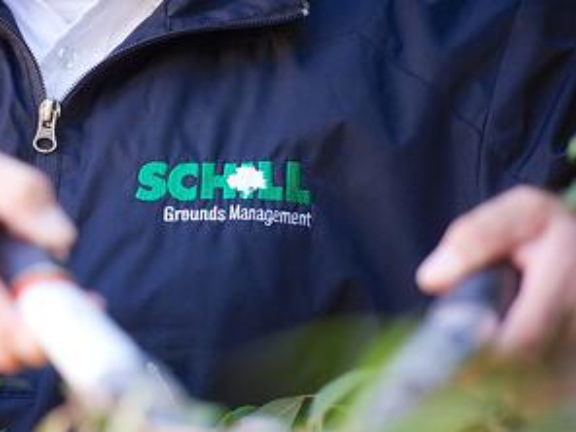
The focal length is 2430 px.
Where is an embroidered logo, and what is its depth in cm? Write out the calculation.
Location: (226, 191)
Edges: (137, 187), (312, 199)
Size in pixels = sqrt((312 - 137)^2 + (199 - 187)^2) = 175 px
Actual size: about 9.7 cm
Depth = focal length * actual size / size in pixels = 2430 * 9.7 / 175 = 134.7 cm
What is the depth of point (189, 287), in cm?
131.3
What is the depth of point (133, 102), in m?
1.351
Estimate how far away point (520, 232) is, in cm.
86.7
